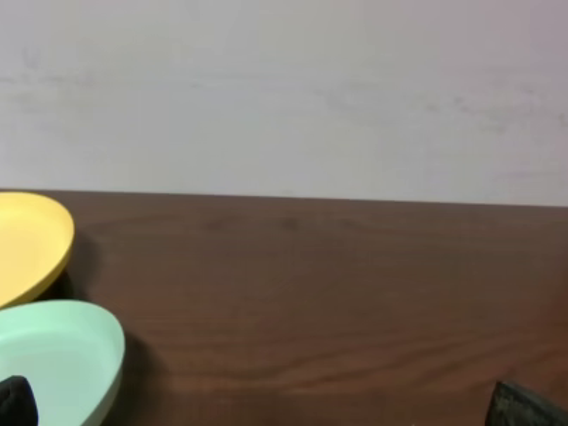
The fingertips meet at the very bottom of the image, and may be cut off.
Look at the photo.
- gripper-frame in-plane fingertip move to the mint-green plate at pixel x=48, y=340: left by 14.8 centimetres, then down by 12.1 centimetres
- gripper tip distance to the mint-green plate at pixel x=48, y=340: 27.4 centimetres
